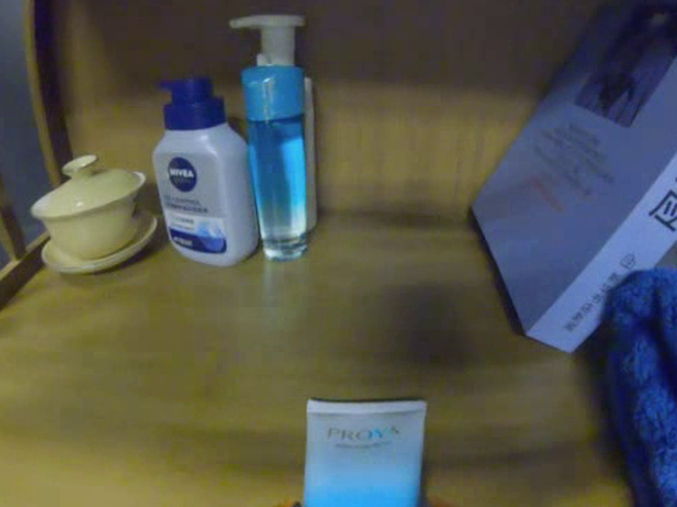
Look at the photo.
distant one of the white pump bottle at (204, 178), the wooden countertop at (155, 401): the white pump bottle
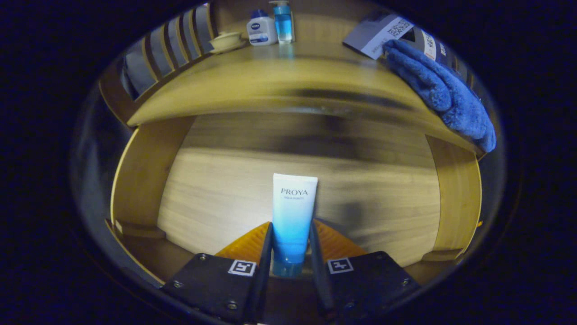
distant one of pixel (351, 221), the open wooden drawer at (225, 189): the open wooden drawer at (225, 189)
